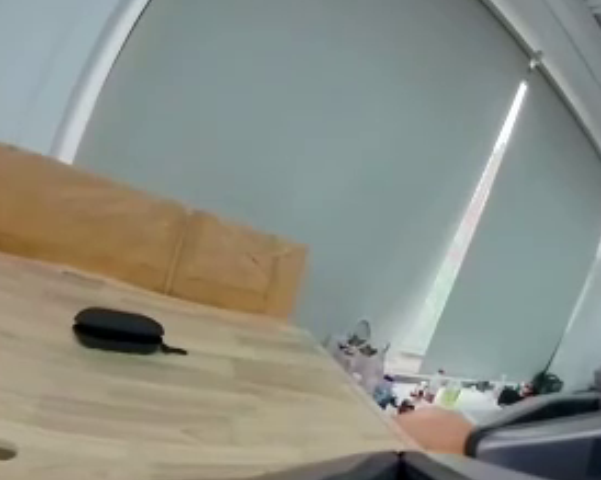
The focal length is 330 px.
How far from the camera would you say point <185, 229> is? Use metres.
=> Close to 1.01 m.
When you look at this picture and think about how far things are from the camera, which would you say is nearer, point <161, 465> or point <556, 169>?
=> That would be point <161, 465>.
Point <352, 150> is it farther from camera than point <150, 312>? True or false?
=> True
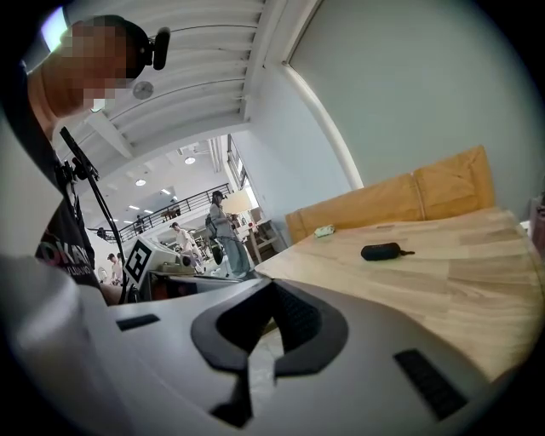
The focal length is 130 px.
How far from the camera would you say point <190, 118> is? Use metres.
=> Close to 1.50 m.
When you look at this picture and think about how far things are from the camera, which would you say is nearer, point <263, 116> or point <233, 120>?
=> That would be point <263, 116>.
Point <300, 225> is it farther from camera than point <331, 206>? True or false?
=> True
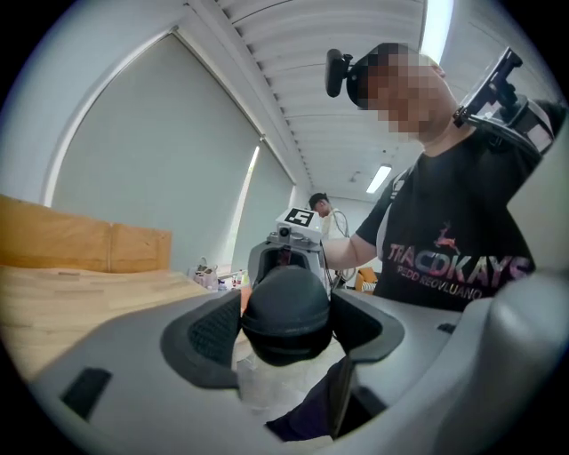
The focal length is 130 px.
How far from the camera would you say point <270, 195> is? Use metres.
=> Close to 2.41 m.
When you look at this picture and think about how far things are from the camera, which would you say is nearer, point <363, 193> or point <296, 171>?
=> That would be point <296, 171>.
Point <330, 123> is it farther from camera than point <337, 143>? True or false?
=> False
